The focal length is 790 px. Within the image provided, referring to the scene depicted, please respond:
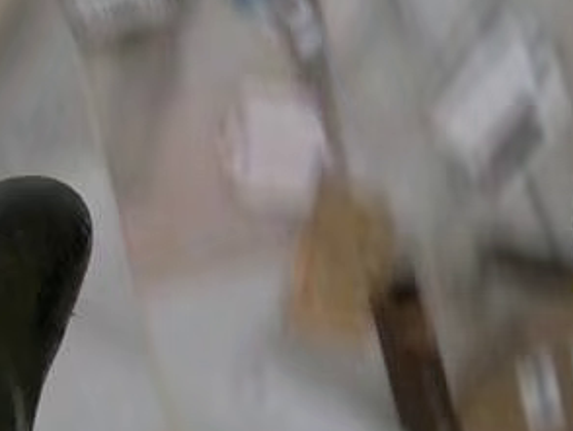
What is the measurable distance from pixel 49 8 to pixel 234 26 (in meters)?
0.186

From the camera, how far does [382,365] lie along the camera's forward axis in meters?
0.875

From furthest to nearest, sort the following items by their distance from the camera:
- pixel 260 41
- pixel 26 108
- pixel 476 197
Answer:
pixel 476 197 > pixel 260 41 > pixel 26 108

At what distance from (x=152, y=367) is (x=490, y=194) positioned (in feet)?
1.465

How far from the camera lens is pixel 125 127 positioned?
2.351 ft

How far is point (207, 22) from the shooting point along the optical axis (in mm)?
754

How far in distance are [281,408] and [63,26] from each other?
43.9 centimetres

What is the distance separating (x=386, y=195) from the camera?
87.2cm

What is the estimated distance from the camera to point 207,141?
760 millimetres

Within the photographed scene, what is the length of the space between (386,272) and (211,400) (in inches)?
9.25

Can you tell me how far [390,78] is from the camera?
0.867 m

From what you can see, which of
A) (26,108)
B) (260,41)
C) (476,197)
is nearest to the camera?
(26,108)

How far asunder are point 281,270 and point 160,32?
26.8cm

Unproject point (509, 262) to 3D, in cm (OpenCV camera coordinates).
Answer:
(25.6, 5.4, 94.2)

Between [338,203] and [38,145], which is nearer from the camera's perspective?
[38,145]

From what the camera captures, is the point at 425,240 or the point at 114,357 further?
the point at 425,240

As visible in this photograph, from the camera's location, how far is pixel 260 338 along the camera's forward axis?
80.1 cm

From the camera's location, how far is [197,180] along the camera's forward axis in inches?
29.80

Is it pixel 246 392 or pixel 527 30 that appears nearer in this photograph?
pixel 246 392

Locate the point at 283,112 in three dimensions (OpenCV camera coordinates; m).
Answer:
(-0.004, -0.105, 0.795)

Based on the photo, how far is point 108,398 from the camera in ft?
2.365

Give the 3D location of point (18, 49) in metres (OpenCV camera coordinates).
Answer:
(-0.235, -0.145, 0.660)

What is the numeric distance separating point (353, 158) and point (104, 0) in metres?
0.322
